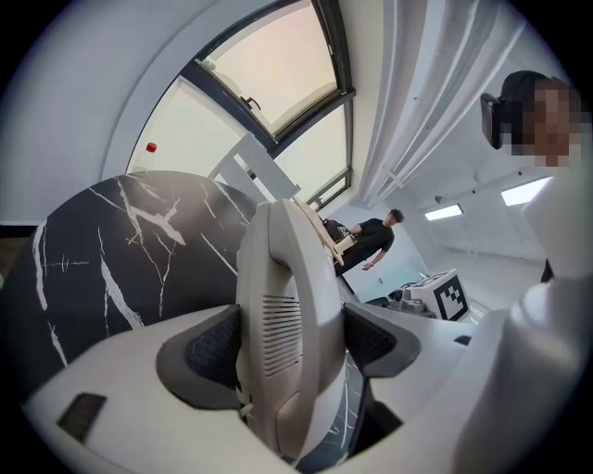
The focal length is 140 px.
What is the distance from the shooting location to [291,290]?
3.68 inches

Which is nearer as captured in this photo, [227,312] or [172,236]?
[227,312]

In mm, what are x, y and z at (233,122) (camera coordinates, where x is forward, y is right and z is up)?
(729, -408, 755)

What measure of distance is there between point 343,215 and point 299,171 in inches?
101.96

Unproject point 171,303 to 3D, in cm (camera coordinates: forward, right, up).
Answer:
(10.5, -12.2, -6.7)

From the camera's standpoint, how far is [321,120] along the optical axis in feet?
3.781

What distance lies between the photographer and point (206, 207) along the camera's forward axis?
0.792 feet

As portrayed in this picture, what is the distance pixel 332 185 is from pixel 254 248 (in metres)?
2.904

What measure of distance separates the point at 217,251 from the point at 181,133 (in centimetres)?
90.8

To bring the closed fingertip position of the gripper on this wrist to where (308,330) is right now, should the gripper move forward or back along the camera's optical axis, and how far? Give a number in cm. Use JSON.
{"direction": "back", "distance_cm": 4.4}

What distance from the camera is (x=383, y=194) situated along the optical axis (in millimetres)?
2586

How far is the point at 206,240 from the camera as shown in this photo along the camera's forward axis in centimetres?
19.7

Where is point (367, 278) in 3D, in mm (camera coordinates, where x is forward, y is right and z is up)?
(3843, 2184, -1258)

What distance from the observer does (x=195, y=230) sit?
0.617 feet

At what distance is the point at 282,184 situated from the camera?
1.823 feet

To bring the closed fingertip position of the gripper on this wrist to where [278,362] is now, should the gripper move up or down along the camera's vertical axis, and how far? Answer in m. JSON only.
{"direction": "down", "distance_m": 0.027}

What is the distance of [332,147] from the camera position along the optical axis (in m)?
1.687

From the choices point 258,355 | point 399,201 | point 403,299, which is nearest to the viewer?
point 258,355

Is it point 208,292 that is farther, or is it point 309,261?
point 208,292

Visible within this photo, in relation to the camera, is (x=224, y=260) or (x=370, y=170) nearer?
(x=224, y=260)

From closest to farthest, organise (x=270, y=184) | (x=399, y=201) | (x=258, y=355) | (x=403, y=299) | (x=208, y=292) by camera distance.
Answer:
(x=258, y=355) < (x=208, y=292) < (x=403, y=299) < (x=270, y=184) < (x=399, y=201)

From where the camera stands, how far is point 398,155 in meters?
1.336

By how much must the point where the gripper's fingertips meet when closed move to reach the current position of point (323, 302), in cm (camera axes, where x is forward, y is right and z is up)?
(-3.8, 0.8, 1.7)

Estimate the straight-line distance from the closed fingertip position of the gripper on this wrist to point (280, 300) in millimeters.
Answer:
32

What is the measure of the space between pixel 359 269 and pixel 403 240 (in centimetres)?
159.2

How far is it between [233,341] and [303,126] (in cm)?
138.0

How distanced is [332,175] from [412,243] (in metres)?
3.286
